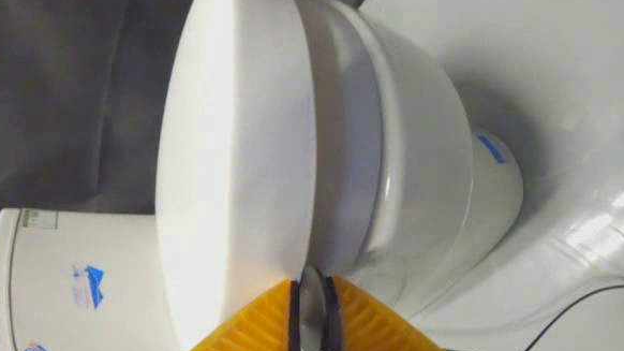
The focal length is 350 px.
- The point at (113, 234) from the point at (545, 102), distance, in m? Use a full sentence.
- The distance of the point at (113, 234) from the point at (545, 102) is about 0.741 meters.
- The point at (93, 338) from the white tank at (75, 302), distance, in m? Use a full sentence.
- The distance of the point at (93, 338) from the white tank at (75, 302) is about 0.069 meters.
- The point at (568, 59) from the point at (98, 62), distance, in m? Use a full sentence.
- The distance of the point at (568, 59) from the point at (98, 62) is about 1.046 meters.
- The point at (124, 252) from the point at (589, 247), distance, in m? Use a full sentence.
- The distance of the point at (124, 252) from the point at (589, 247) is about 0.706 meters.
- please estimate depth for the white tank at (75, 302)
Use m. Use a full sentence.
- Looking through the camera, the white tank at (75, 302) is about 0.383 meters away.
- From where this photo was taken, how far away is the point at (113, 234), in m? Use a full sentence.
- The camera is separated from the point at (113, 234) by 0.513 meters.
